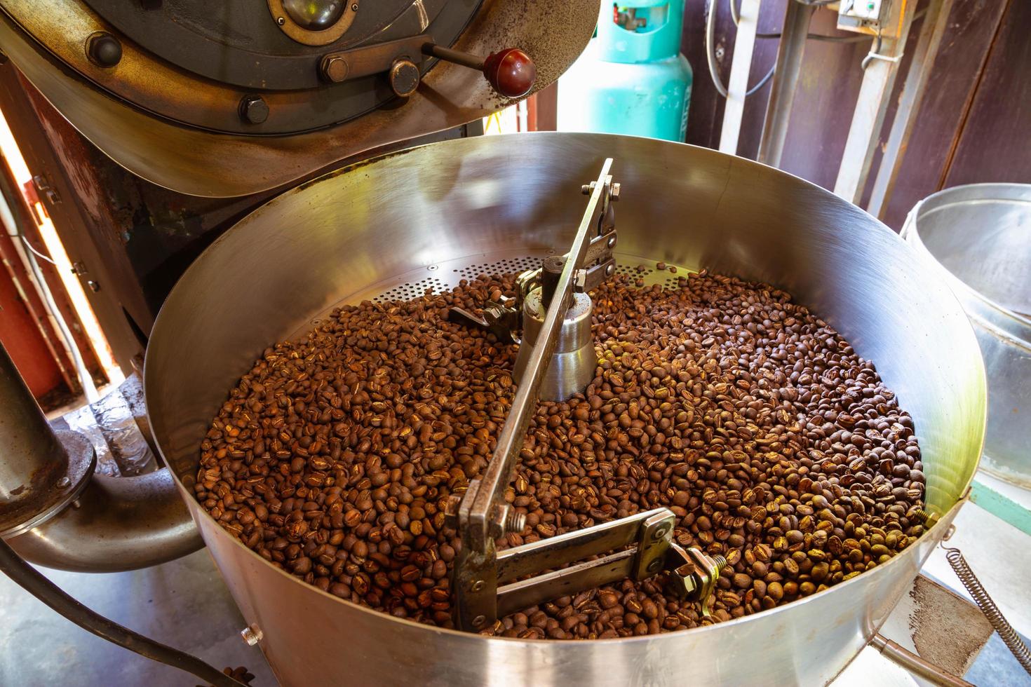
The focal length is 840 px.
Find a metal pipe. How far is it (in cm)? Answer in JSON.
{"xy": [114, 526], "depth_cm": 56.4}
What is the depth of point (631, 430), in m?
0.616
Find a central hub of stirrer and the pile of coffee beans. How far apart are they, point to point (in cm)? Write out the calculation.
Central hub of stirrer: at (567, 343), depth ≈ 61.9 cm
Pile of coffee beans: at (587, 456), depth ≈ 59.5 cm
Gap across the image ≈ 8.1 cm
Depth gap = 61.9 − 59.5 = 2.4 cm
Distance = √(gap across the image² + depth gap²) = √(8.1² + 2.4²) = 8.4 cm
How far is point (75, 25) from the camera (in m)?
0.442
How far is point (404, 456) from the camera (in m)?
0.596
